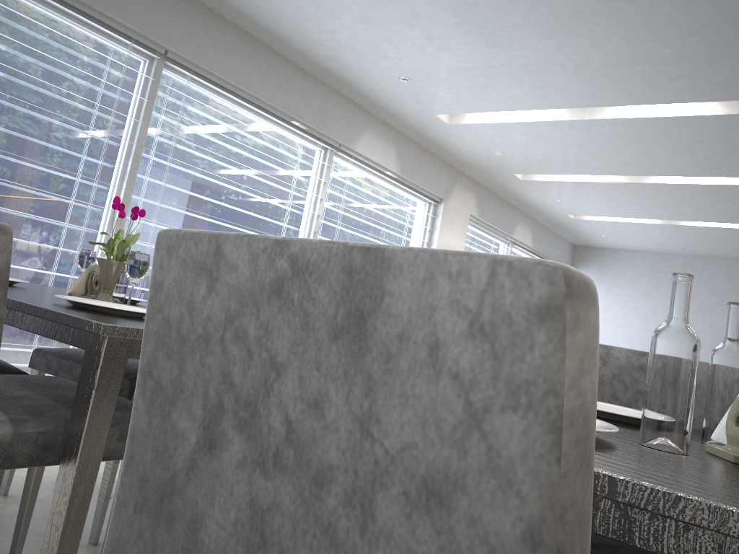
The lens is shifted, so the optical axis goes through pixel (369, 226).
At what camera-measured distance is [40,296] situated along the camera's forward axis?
56.5 inches

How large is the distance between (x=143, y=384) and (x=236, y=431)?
5.0 inches

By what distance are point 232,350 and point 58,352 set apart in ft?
5.76

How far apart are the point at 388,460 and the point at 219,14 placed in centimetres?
424

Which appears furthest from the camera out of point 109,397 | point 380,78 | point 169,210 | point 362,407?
point 380,78

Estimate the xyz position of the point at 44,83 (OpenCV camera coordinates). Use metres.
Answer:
(-1.77, -0.78, 3.47)

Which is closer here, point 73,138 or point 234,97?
point 73,138

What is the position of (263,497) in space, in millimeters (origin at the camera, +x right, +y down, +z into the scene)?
(-69, 177, 417)

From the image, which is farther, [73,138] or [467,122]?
[467,122]

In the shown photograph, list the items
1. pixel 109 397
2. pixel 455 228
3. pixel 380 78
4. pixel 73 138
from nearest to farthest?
1. pixel 109 397
2. pixel 73 138
3. pixel 380 78
4. pixel 455 228

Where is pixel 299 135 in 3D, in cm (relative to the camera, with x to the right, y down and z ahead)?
(-55, -73, 507)

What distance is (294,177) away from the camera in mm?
5098

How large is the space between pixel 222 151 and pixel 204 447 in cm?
419

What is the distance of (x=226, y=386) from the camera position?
46 centimetres

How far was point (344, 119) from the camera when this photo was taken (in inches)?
209

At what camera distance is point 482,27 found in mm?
3706

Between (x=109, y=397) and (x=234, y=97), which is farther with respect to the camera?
(x=234, y=97)

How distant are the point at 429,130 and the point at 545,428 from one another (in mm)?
5572

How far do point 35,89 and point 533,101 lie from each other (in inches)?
128

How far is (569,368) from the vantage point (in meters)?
0.30

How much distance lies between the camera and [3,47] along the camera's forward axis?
3.29 metres

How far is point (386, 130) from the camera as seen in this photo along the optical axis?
19.0ft

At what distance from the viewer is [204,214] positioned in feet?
14.4
